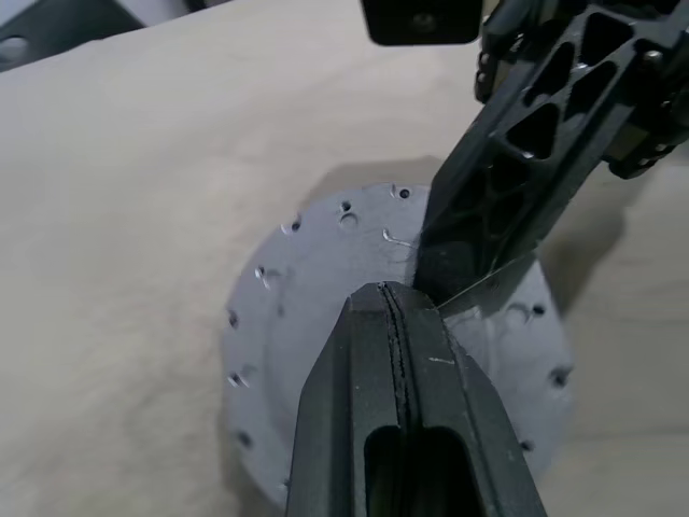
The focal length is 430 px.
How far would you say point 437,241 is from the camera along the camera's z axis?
98mm

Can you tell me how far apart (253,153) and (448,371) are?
0.639 feet

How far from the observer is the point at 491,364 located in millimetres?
96

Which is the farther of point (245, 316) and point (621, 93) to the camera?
point (245, 316)

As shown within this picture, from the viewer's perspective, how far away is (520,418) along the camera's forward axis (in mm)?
91

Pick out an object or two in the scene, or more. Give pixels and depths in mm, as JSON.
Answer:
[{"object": "lid", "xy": [313, 312], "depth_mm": 109}]

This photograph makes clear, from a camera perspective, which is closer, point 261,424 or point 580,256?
point 261,424

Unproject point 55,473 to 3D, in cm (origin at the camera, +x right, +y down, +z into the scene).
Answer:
(-10.5, 7.7, 15.0)

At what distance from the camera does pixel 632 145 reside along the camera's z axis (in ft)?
0.336

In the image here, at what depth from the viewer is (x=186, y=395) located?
15.4 centimetres

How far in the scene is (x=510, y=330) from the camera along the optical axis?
9.7 centimetres

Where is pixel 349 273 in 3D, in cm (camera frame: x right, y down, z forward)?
(0.1, 0.4, 11.2)

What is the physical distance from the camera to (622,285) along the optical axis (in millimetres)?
138

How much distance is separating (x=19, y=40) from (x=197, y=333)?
0.942 meters

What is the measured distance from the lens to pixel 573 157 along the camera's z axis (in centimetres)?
9.0

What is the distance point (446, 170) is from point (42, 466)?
17.5 centimetres
